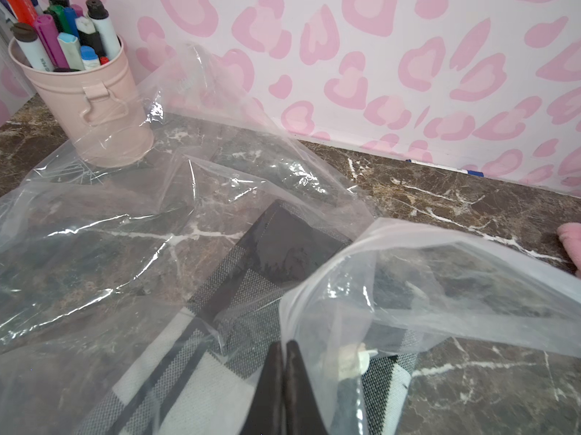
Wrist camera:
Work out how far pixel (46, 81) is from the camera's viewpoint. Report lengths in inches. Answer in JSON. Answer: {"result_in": 8.4}
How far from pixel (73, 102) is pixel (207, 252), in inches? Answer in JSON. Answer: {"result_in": 7.4}
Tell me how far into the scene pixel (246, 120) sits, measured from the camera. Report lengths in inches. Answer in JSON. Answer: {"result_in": 15.6}
